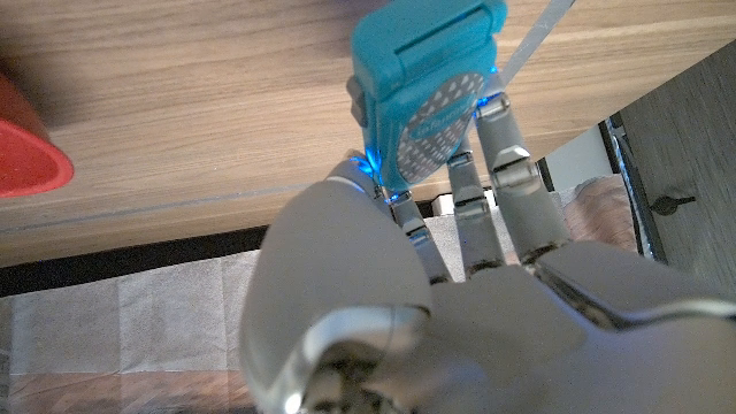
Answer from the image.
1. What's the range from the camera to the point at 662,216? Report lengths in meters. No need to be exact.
1.27 m.
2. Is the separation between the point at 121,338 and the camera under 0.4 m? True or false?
False.
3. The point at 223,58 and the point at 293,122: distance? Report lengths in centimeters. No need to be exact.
8 cm.
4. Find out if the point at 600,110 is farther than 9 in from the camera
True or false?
True.
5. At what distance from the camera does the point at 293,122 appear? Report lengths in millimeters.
252 mm.
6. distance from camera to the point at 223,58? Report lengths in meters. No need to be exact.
0.17 m.
